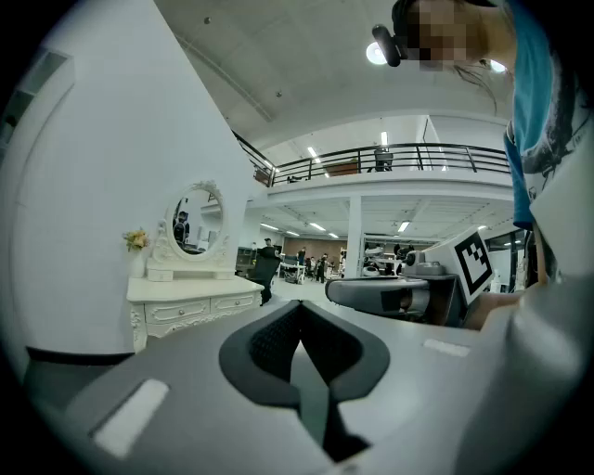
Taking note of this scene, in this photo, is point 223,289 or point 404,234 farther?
point 404,234

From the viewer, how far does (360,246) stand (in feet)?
8.47

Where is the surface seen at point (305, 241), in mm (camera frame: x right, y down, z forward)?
(310, 213, 6074)

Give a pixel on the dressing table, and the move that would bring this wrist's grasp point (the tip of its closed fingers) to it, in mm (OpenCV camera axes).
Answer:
(192, 300), offset (-635, 322, 561)

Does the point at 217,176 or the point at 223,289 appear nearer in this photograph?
the point at 223,289

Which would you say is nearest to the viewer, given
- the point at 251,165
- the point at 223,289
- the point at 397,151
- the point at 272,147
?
the point at 223,289

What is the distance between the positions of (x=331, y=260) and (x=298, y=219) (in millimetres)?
2339

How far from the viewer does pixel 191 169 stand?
925mm

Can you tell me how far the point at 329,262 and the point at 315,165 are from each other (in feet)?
12.88

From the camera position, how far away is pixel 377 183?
248.7cm

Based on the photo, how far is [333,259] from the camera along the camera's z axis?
228.63 inches

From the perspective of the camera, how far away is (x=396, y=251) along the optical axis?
2.65m

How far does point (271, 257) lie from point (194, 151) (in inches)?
64.51

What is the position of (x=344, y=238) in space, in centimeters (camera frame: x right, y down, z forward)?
(192.9, 8.7, 569.9)

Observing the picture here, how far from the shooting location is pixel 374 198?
266.4cm

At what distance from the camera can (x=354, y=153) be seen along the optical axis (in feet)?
10.08

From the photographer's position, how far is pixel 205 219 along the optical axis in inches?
44.32

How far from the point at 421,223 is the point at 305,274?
15.887ft
